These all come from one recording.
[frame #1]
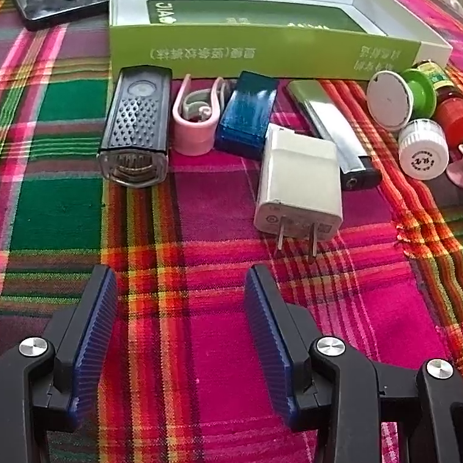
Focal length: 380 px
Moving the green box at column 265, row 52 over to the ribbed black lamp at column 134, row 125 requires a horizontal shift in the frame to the left.
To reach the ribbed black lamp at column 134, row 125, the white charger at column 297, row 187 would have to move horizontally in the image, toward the left.
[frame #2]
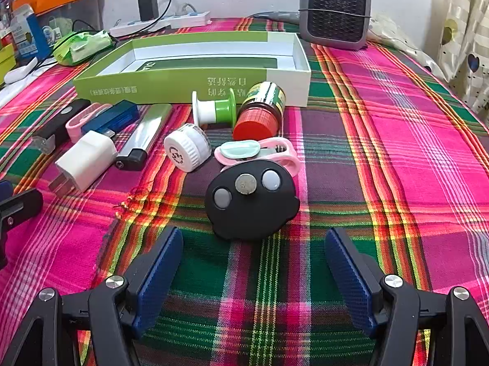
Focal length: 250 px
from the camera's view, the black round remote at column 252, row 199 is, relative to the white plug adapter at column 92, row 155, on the right.
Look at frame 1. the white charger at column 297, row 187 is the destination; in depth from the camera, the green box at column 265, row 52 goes closer
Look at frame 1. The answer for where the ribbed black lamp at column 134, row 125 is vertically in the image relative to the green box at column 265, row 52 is down.
